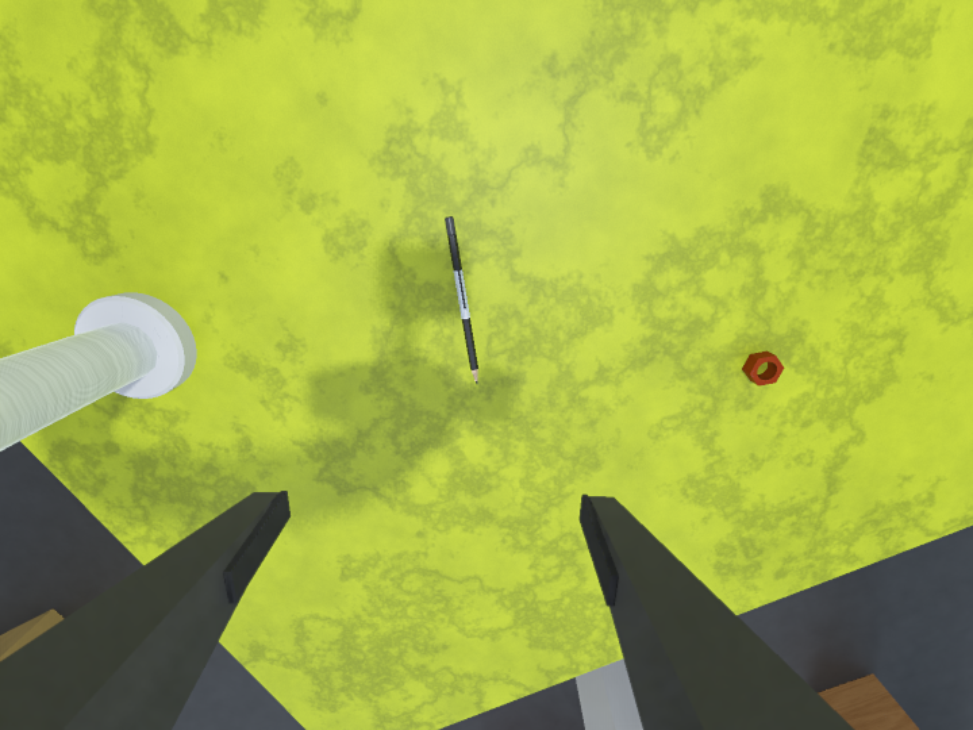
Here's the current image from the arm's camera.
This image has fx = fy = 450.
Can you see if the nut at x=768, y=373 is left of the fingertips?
No.

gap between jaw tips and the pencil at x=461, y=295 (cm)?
27.6

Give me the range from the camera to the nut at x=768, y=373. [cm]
40.0

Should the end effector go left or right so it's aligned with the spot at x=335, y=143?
left

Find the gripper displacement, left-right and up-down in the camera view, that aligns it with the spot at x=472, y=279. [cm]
right 0.5 / up 1.8

